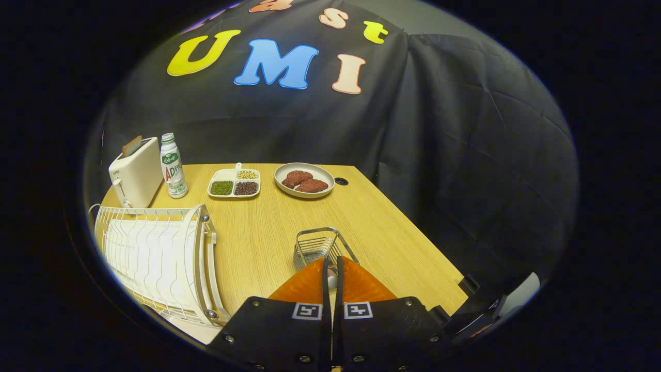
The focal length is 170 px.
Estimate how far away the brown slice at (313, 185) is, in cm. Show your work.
True size ≈ 8.7 cm
Edge pixels: (299, 185), (328, 185)
Apparent size = 328 - 299 = 29 px
Depth = focal length * true size / apparent size = 170 * 8.7 / 29 = 51.0 cm
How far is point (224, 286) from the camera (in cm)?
18.9
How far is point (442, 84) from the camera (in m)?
0.617
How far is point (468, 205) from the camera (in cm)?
64.2
